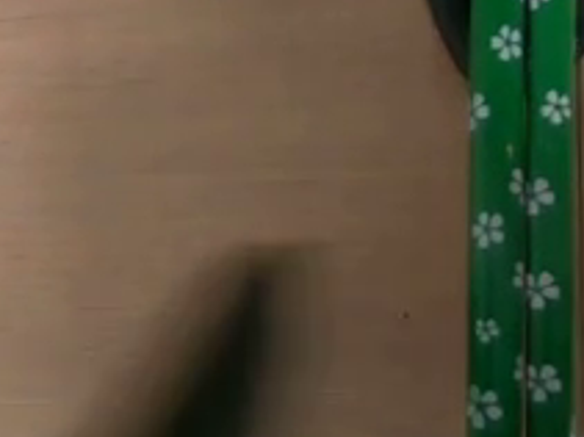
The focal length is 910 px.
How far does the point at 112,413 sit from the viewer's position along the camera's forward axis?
15.8 cm

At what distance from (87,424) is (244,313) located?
34mm

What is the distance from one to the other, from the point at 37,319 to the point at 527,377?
0.085 m

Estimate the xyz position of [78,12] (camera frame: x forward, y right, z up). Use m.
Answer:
(0.161, -0.035, 0.034)

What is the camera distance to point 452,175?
0.148m

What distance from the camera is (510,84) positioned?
12.6 cm

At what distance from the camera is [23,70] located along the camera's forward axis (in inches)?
6.39

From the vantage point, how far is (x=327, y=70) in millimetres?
152

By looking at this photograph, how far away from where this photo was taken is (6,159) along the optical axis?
16.2 cm

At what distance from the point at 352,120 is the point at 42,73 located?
5.3 centimetres

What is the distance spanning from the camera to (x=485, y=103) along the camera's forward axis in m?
0.126

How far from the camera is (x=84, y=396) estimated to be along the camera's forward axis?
159 mm

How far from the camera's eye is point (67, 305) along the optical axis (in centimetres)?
15.9

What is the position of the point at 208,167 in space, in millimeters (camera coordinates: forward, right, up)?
(156, -13, 8)

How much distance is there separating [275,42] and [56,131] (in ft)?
0.131

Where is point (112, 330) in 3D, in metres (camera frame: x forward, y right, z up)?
(0.158, -0.030, -0.019)

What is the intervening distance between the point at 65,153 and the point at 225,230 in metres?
0.030

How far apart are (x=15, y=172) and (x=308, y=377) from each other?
0.061 meters
